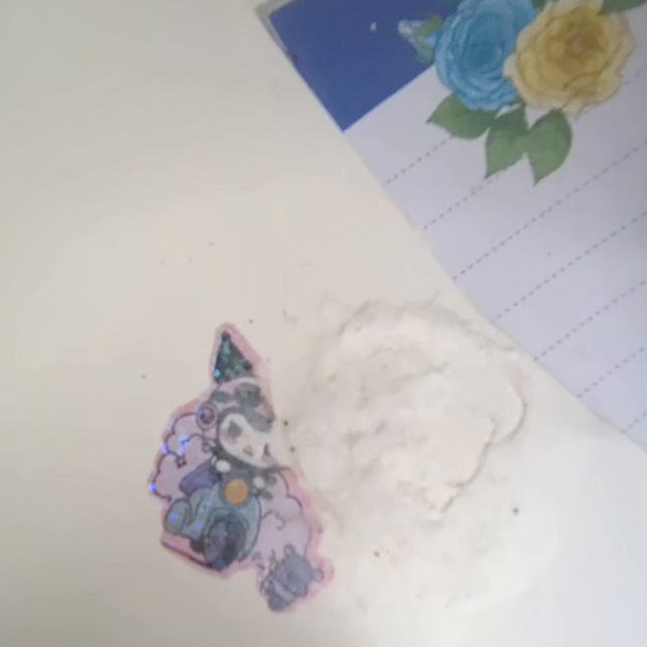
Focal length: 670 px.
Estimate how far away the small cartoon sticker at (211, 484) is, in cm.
10.2
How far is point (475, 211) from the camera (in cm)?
11.4
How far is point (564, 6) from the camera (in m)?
0.102
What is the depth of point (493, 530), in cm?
11.4
